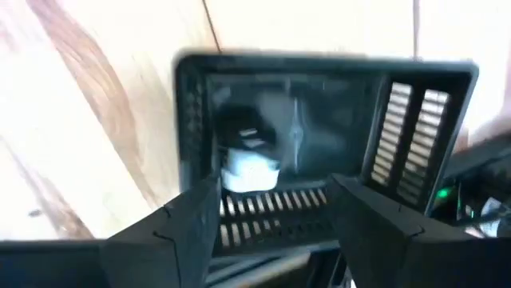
<question>Does the end effector need a leftward or rightward shift to align with the black perforated basket near <320, 144>? Use a full sentence.</question>
<answer>To grasp the black perforated basket near <320, 144>, the jaws have to slide right.</answer>
<question>how far ahead of the gripper tips is the black perforated basket near <320, 144> along its axis
Use a full sentence.</question>
<answer>The approach depth from the fingertips to the black perforated basket near <320, 144> is about 3.4 inches.</answer>
